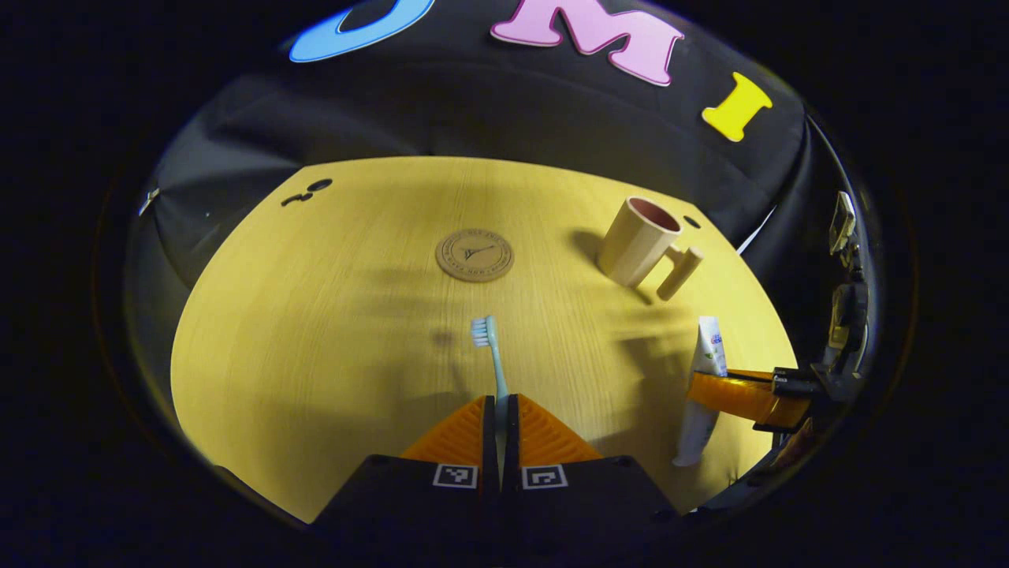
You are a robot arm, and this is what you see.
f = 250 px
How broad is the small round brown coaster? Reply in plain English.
Somewhere near 9.0cm.
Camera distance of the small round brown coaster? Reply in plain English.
I'd say 28.8cm.
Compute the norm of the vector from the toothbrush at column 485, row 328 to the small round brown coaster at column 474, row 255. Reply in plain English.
Roughly 14.4cm in a straight line.
